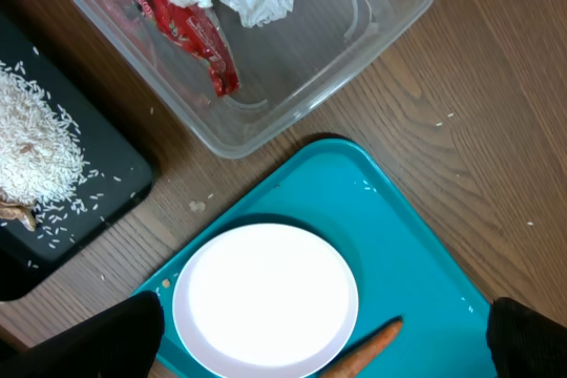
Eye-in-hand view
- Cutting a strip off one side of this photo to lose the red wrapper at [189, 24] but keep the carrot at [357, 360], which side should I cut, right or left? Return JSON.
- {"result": "left"}
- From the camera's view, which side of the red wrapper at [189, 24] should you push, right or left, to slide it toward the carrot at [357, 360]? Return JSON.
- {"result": "left"}
